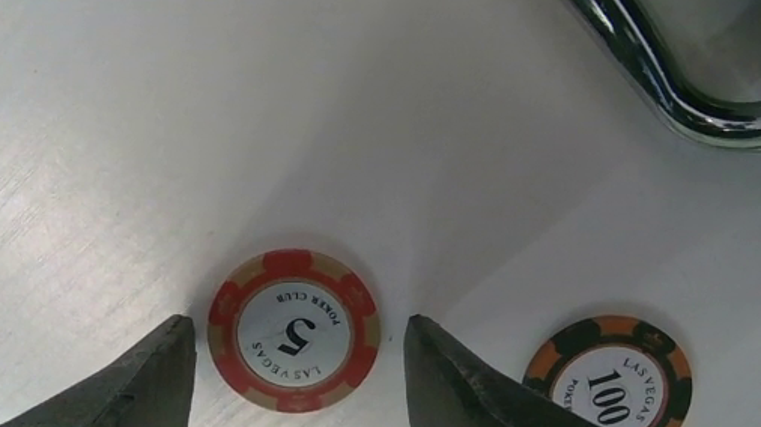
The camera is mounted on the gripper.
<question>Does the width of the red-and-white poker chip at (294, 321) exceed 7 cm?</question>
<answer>no</answer>
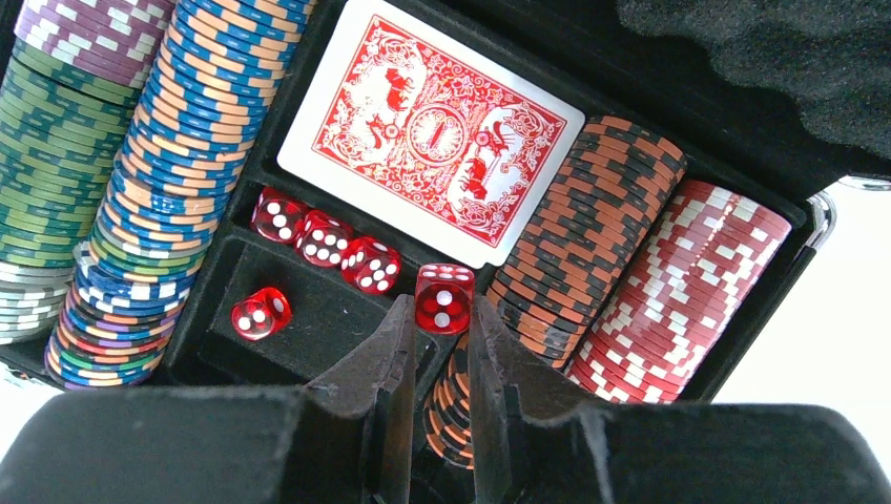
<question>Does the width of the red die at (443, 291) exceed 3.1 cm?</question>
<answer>no</answer>
